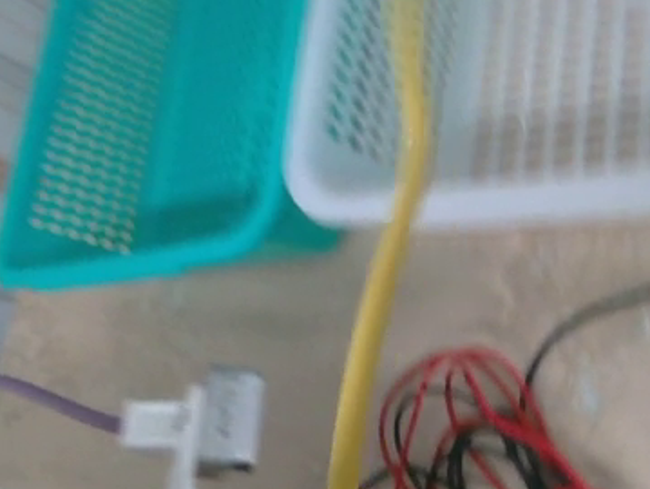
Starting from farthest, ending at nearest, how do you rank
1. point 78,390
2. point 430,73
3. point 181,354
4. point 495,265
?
point 78,390
point 181,354
point 430,73
point 495,265

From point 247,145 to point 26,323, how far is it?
0.285 metres

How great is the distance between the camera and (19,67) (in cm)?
76.1

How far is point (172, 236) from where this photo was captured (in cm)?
54.9

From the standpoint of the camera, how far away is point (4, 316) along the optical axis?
0.735 m

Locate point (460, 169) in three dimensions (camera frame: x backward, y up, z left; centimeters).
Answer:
(-40.3, 4.2, -7.6)

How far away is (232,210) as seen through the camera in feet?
1.697

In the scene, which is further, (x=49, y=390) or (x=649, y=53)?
(x=49, y=390)

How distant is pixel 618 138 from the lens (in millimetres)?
355

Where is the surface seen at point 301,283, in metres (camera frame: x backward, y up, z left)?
(-0.460, -0.025, 0.015)

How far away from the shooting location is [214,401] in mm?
292

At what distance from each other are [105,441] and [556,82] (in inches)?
15.73

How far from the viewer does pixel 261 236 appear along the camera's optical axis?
13.68 inches

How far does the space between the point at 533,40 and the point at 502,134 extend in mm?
57

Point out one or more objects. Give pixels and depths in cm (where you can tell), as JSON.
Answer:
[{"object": "white basket", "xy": [627, 28], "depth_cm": 37.0}, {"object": "yellow cable", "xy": [404, 207]}]

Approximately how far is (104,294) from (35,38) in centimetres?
34.9

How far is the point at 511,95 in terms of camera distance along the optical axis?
0.400m

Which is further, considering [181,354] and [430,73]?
[181,354]
